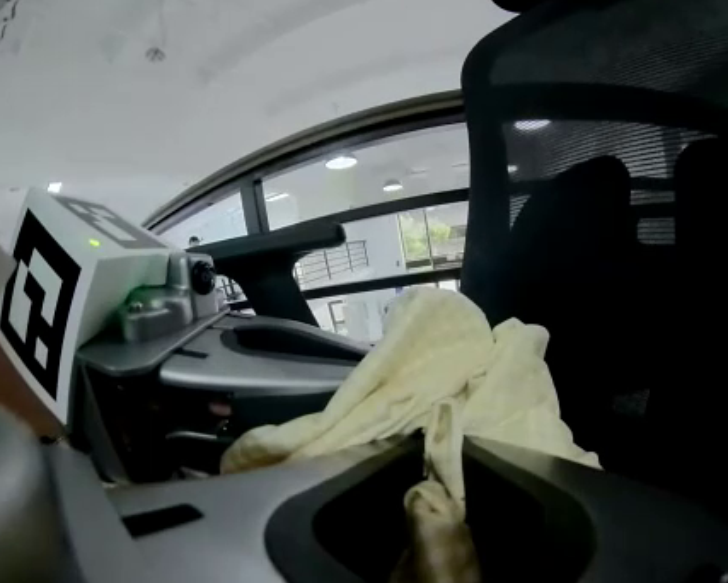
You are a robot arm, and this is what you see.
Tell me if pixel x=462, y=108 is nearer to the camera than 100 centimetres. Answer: Yes
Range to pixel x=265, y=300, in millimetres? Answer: Around 298 millimetres
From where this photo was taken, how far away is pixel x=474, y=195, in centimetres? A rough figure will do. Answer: Around 30 centimetres
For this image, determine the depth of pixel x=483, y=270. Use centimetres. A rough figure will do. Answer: Around 28 centimetres
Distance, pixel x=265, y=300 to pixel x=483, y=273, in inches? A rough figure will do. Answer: Around 10 inches
